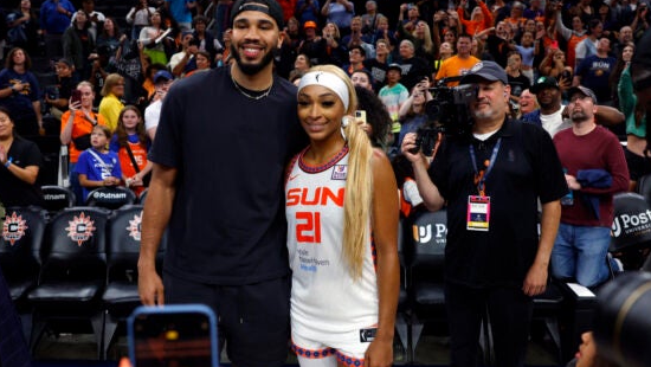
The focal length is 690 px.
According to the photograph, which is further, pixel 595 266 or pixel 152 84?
pixel 152 84

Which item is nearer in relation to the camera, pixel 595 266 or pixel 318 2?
pixel 595 266

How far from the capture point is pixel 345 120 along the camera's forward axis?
260 cm

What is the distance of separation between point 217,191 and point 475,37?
323 inches

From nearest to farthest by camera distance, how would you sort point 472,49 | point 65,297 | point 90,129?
point 65,297
point 90,129
point 472,49

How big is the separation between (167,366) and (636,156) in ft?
20.0

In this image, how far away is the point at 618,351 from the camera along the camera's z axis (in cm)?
98

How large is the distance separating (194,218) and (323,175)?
50 cm

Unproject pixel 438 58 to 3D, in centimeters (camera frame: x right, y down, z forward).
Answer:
(165, -183, 1021)

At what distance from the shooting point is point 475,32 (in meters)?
11.1

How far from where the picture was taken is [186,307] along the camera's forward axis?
117 cm

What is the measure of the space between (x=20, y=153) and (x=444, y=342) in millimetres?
3664

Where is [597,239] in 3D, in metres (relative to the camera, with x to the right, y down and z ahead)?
(1.79, 0.37, 4.62)

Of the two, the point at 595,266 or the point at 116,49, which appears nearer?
the point at 595,266

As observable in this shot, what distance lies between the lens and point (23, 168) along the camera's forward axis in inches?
214

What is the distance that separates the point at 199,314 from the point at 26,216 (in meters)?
4.35

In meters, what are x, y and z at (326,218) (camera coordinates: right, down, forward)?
(0.00, 0.13, 2.49)

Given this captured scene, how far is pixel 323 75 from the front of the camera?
2.49 meters

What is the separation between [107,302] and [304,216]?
2532mm

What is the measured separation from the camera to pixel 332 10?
12.1 meters

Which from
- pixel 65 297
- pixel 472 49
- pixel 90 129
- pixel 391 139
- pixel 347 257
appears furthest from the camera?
pixel 472 49

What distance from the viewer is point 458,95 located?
3326 mm

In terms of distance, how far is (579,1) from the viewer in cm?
1324
